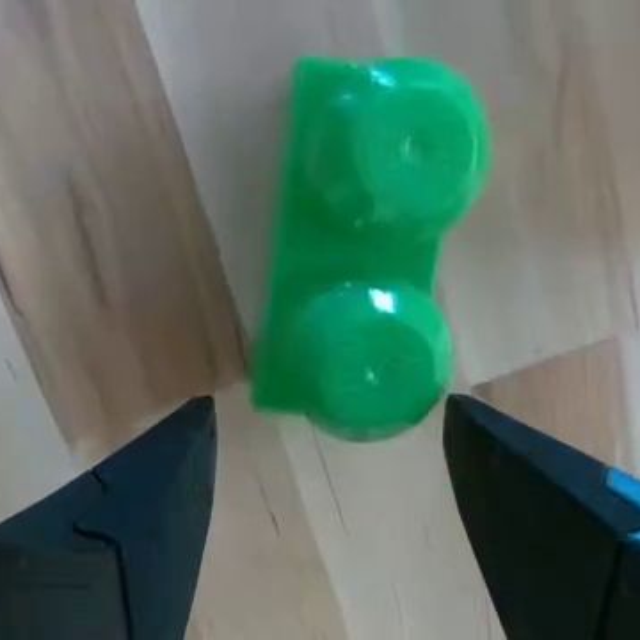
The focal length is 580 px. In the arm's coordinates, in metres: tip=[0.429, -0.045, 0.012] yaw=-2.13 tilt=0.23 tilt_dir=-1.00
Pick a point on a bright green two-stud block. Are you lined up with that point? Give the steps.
Bright green two-stud block: at (365, 240)
Spot straight below the gripper: (337, 419)
Error right in the image ≈ 0.004 m
Error up in the image ≈ 0.033 m
Image right, in the arm's axes = (cos(yaw), sin(yaw)) = (cos(-2.13), sin(-2.13)) = (-0.531, -0.848)
Image up, in the arm's axes = (-sin(yaw), cos(yaw)) = (0.848, -0.531)
Move = error right · image right + error up · image up = 0.004 · (-0.531, -0.848) + 0.033 · (0.848, -0.531) = (0.026, -0.021) m
Goal = tip + move = (0.429, -0.045) + (0.026, -0.021) = (0.455, -0.066) m
Distance to move = √(0.026² + (-0.021)²) = 0.033 m
Lined up (within 0.02 m)? 0.033 ≥ 0.02, so no
